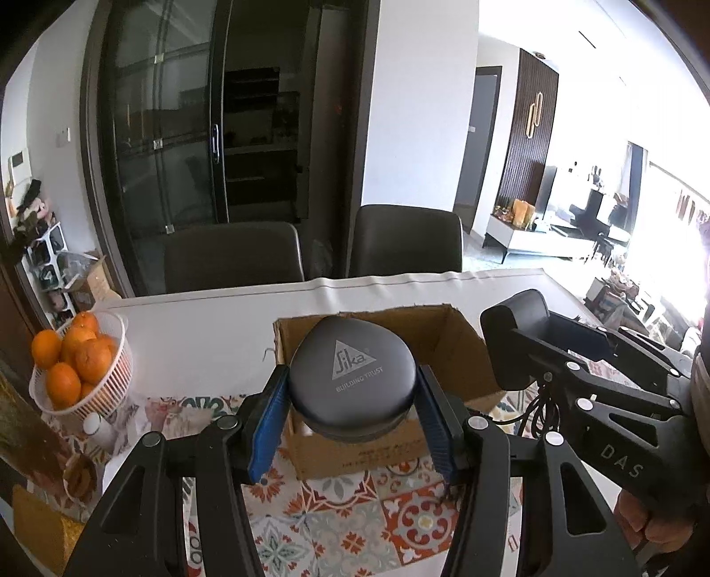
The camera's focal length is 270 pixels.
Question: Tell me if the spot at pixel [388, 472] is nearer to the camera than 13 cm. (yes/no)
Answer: no

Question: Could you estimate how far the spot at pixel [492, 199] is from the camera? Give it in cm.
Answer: 247.8 cm

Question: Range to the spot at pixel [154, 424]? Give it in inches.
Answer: 9.9 in

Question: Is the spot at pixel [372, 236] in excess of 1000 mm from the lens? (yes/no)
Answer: no

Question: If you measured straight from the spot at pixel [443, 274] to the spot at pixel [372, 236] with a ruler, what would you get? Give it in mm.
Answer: 249 mm

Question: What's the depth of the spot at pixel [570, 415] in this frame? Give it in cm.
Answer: 6.7 cm

